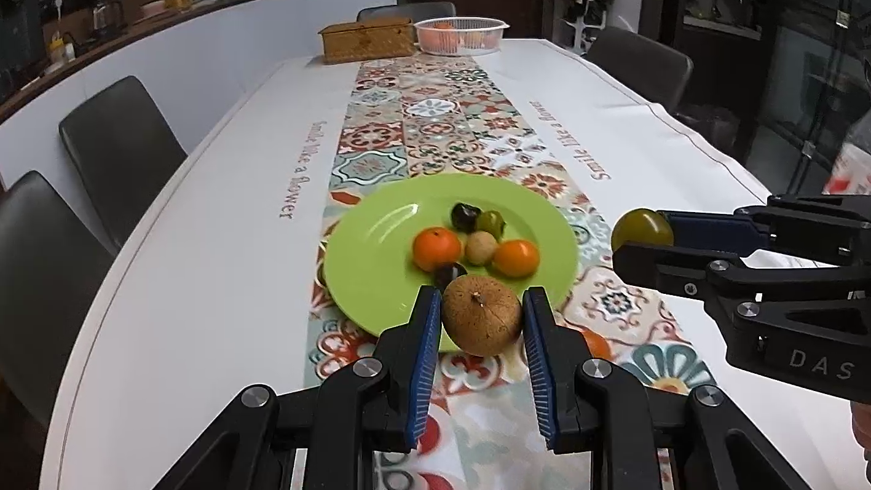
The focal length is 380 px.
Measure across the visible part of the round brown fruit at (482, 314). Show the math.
Real size ≈ 2.7 cm
Endpoints: (482, 273), (482, 356)
Size in pixels = 356 − 273 = 83 px
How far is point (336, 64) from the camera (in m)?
0.935
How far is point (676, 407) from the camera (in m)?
0.066
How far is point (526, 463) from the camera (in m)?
0.187
